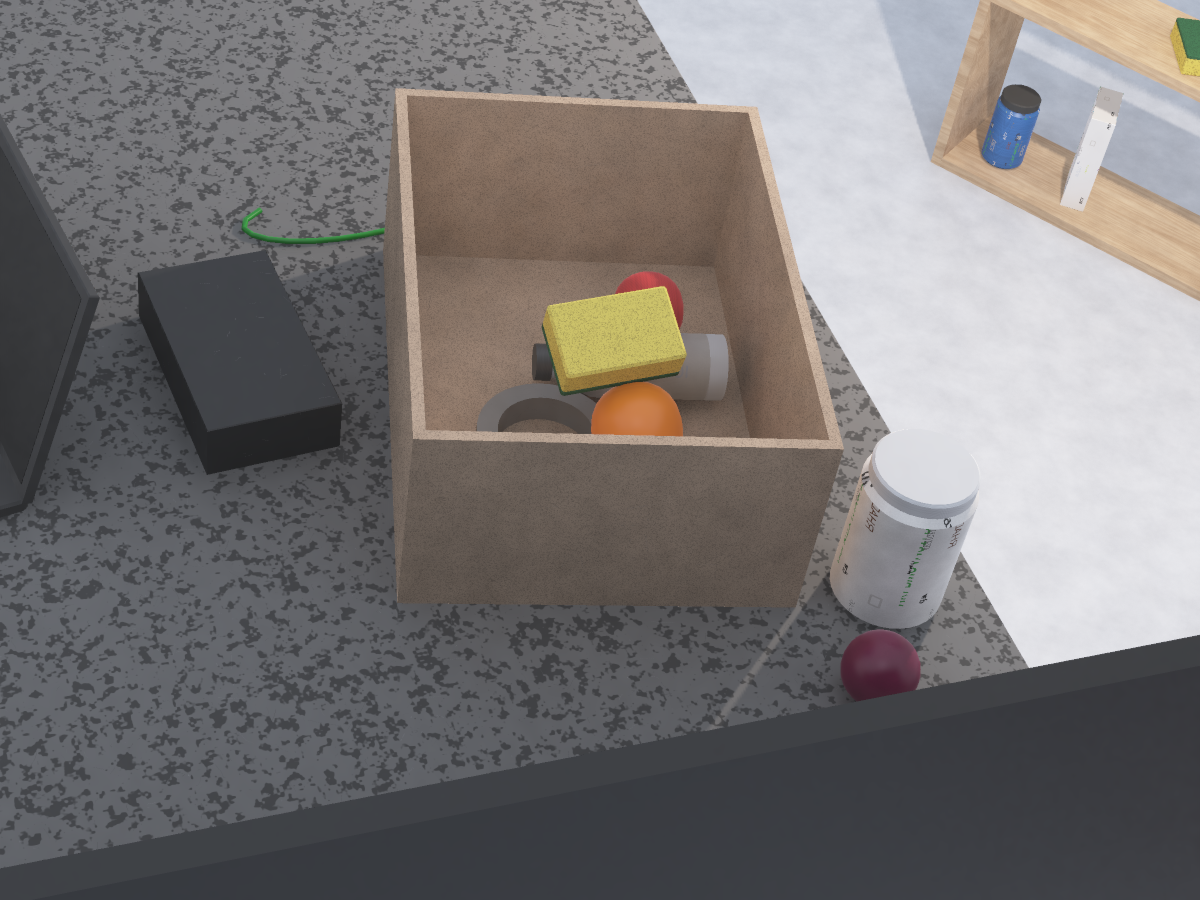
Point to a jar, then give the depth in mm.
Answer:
(905, 528), 1479 mm

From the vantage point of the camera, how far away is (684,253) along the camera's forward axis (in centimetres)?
181.8

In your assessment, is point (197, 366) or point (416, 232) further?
point (416, 232)

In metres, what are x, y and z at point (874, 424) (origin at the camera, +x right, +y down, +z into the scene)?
(0.228, -0.021, 1.719)

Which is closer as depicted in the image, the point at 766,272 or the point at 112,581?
the point at 112,581

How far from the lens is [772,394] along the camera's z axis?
161.3cm

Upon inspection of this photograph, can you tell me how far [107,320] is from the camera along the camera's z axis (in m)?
1.685

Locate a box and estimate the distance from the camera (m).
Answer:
(238, 361), 1.602 m

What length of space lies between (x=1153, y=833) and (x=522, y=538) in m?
0.478

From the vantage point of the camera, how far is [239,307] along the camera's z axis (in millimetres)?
1646

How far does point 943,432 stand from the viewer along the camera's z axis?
9.575 ft

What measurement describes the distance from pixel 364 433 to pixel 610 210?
30.8cm

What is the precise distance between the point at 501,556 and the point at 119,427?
0.335 m

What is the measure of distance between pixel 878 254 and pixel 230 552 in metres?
1.837

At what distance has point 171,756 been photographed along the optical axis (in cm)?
139.4

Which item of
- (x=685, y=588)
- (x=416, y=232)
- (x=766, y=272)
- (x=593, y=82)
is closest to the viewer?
(x=685, y=588)

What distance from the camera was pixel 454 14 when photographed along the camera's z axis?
6.765 ft

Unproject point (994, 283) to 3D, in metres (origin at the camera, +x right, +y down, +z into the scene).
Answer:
(0.604, -0.255, 3.172)

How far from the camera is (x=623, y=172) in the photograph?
1.747m
